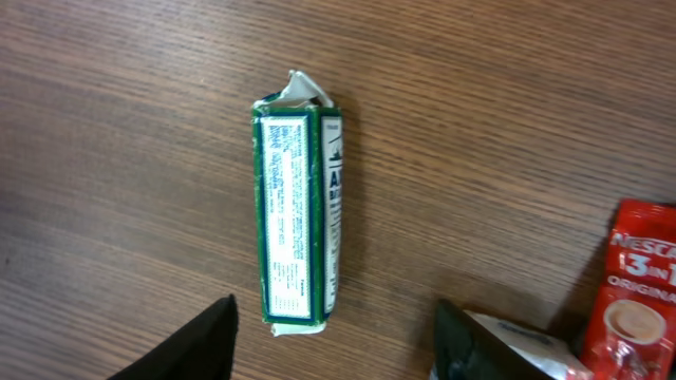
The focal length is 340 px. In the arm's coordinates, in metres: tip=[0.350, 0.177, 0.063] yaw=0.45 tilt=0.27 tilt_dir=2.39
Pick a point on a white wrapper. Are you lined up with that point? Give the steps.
White wrapper: at (529, 343)
Where the gripper would land: (350, 234)
Error right in the picture ≈ 0.081 m
Error up in the picture ≈ -0.041 m
Picture right, in the arm's axes = (cos(yaw), sin(yaw)) = (cos(0.45), sin(0.45)) = (0.900, 0.435)
Picture up, in the arm's axes = (-sin(yaw), cos(yaw)) = (-0.435, 0.900)
Move = error right · picture right + error up · picture up = 0.081 · (0.900, 0.435) + (-0.041) · (-0.435, 0.900) = (0.091, -0.002) m
New position = tip + move = (0.350, 0.177) + (0.091, -0.002) = (0.441, 0.175) m
Length of the move = √(0.091² + (-0.002)²) = 0.091 m
Lined up (within 0.02 m)? 0.091 ≥ 0.02, so no
